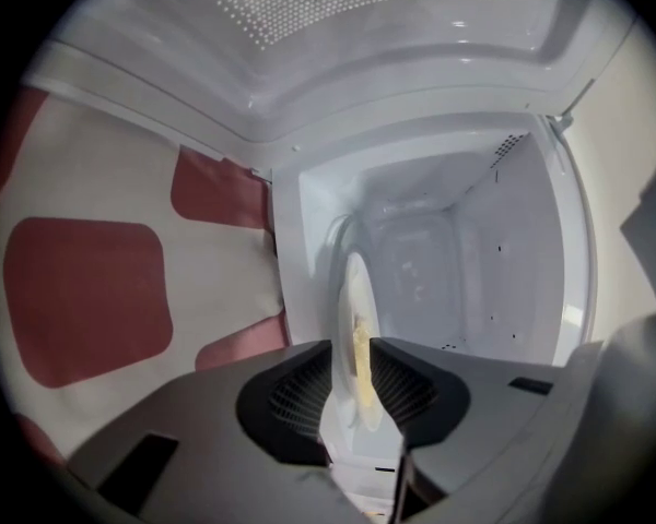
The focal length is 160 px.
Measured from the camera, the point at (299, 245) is 4.7 in away.
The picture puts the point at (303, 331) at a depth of 4.7 in.
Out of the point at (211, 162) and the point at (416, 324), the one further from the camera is the point at (416, 324).
